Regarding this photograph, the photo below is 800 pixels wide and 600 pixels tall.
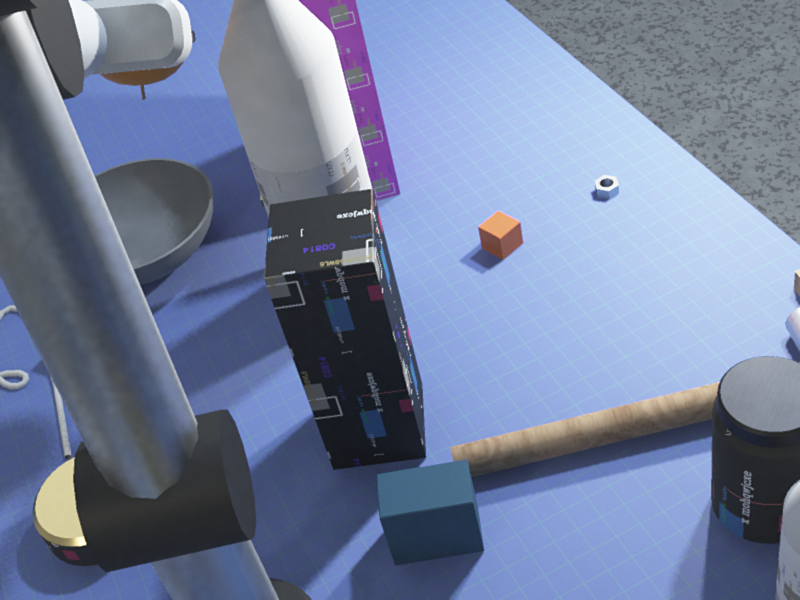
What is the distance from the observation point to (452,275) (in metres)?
1.006

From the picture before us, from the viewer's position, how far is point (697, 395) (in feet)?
2.752

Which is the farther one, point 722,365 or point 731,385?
point 722,365

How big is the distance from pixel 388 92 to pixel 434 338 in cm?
35.5

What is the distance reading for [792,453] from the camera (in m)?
0.703

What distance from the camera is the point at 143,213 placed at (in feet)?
3.697

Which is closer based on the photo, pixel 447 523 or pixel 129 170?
pixel 447 523

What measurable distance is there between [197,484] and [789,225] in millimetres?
1692

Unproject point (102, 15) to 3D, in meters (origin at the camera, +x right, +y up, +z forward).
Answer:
(-0.168, 0.161, 0.665)

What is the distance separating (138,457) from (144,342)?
0.063 meters

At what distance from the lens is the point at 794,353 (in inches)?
34.72

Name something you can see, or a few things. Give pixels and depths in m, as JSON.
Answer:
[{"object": "cube", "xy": [500, 235], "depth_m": 0.992}, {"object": "jar", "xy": [755, 446], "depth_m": 0.708}]

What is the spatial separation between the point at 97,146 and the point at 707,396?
707 mm

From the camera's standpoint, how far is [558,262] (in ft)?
3.262

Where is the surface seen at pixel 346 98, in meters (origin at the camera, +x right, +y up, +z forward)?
(-0.040, 0.152, 0.891)

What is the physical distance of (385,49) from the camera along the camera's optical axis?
126.9cm

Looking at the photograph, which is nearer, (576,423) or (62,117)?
(62,117)

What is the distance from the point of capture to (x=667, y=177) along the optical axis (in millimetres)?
1045
